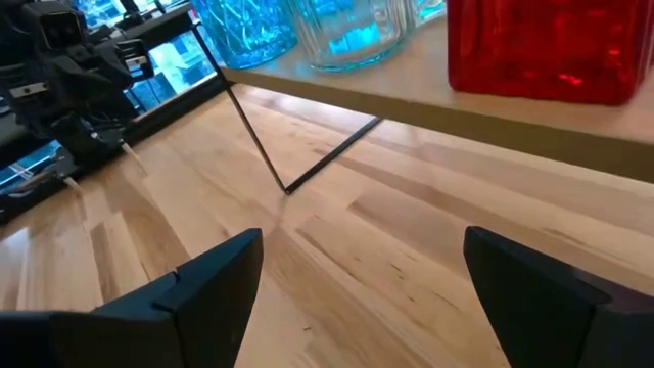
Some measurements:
Is point x=191, y=157 set back farther from the camera than point x=456, y=198? Yes or no?
Answer:
yes
how far apart point x=272, y=291 and point x=230, y=142
Roughly is fine.
Answer:
12 inches
What's the depth of point x=326, y=29 in this frame? Roughly is fine.
Answer:
6 inches
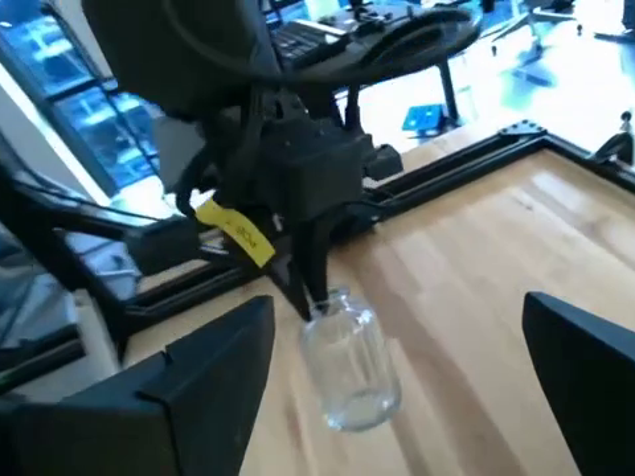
Is point x=81, y=39 set back farther from the camera than point x=339, y=340? Yes or no?
Answer:
yes
how far apart point x=627, y=386 and point x=212, y=57
Roughly is fine.
Answer:
7 inches
What's the depth of point x=450, y=261 in this frame? Roughly is fine.
Answer:
22 inches
